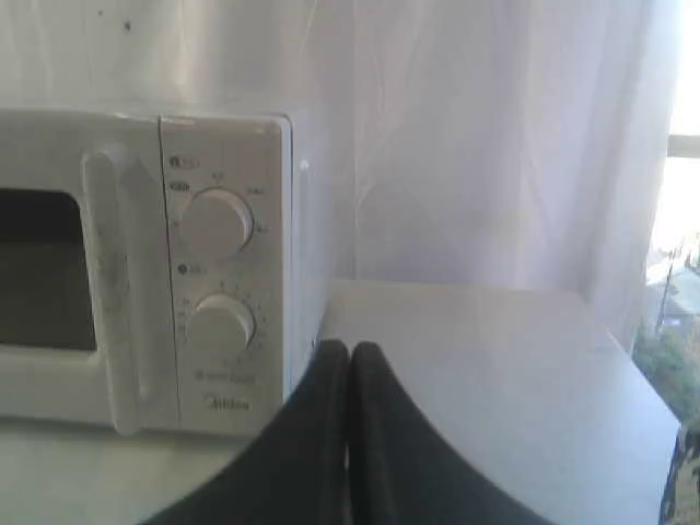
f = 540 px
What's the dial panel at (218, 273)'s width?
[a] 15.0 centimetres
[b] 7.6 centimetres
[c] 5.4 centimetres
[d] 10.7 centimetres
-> b
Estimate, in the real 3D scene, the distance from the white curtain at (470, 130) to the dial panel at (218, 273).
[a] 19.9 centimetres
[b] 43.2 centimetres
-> b
